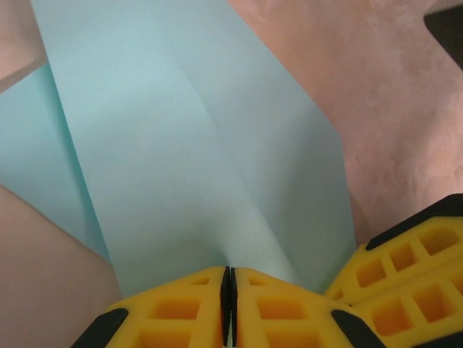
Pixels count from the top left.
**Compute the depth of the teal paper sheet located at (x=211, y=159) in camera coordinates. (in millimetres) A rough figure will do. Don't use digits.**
ninety-five millimetres

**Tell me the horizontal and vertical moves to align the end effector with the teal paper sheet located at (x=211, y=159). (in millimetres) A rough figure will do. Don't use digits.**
left by six millimetres; up by thirty-five millimetres

